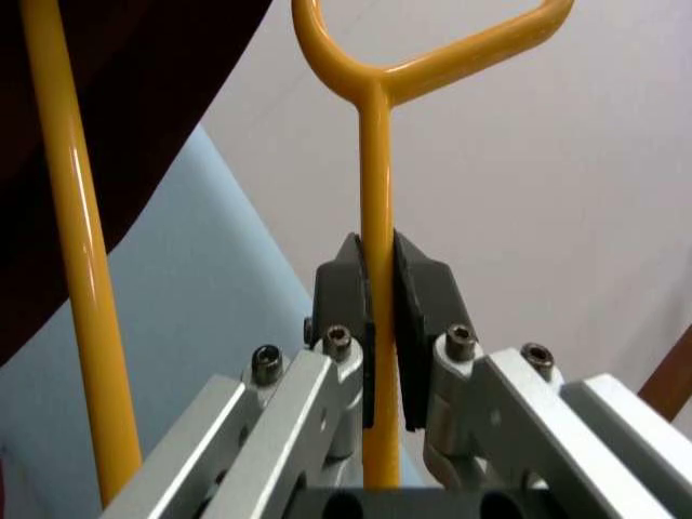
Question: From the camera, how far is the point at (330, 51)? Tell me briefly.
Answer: Roughly 130 millimetres.

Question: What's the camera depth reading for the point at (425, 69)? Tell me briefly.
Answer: Roughly 124 millimetres.

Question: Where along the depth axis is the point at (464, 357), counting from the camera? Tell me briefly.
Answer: Close to 84 millimetres.

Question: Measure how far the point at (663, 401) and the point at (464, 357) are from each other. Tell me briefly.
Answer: I'd say 730 millimetres.

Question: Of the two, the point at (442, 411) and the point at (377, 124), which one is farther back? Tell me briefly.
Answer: It would be the point at (377, 124).

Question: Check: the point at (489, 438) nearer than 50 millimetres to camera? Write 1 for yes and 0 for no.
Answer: 0

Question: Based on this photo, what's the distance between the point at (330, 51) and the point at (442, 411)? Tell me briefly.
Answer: They're about 101 millimetres apart.

